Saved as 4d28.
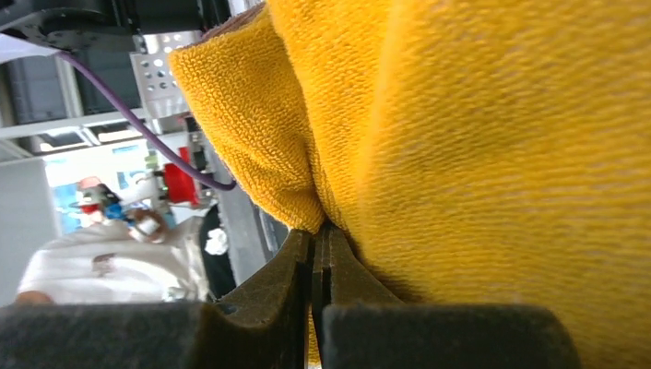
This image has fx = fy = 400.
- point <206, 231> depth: 88 cm
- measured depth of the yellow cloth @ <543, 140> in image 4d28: 7 cm
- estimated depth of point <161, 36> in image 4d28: 51 cm
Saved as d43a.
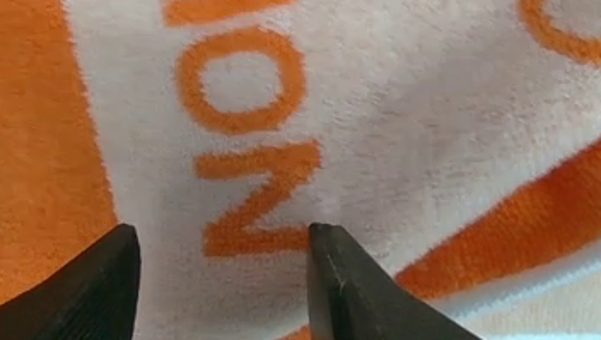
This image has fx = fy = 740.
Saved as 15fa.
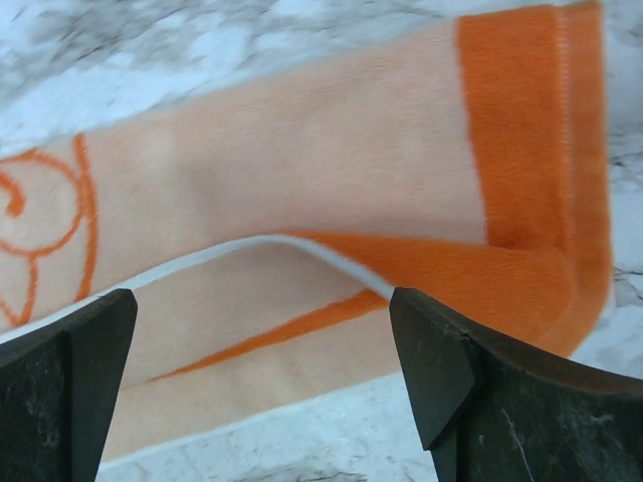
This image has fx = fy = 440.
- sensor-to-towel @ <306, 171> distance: 21 cm
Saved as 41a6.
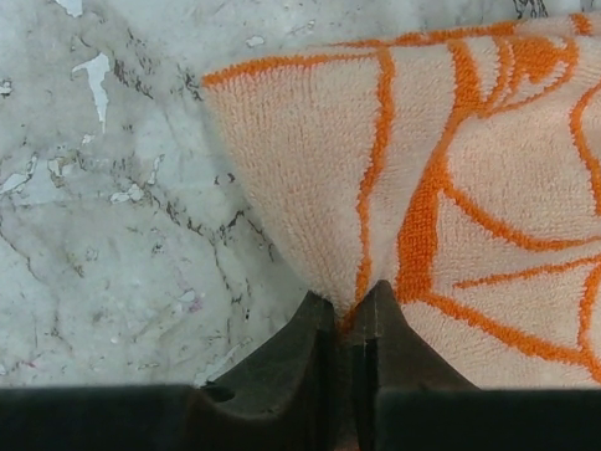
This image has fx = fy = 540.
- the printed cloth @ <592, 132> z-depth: 15 cm
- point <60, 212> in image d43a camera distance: 17 cm
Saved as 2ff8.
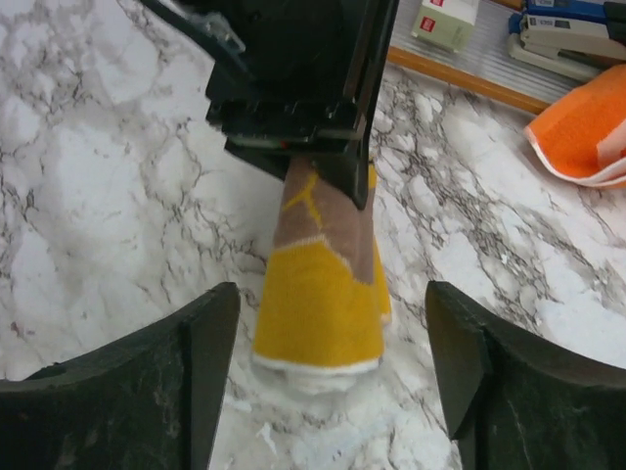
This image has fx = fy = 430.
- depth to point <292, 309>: 22 cm
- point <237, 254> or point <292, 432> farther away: point <237, 254>
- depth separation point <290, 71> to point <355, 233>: 5 cm
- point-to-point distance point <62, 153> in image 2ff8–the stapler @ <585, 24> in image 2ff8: 49 cm
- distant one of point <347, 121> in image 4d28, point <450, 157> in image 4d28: point <347, 121> in image 4d28
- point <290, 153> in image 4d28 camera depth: 13 cm
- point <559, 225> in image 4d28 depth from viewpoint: 7 cm
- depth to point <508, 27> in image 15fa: 20 cm
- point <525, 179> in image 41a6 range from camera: 15 cm
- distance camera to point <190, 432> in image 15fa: 23 cm
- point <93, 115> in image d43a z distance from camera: 16 cm
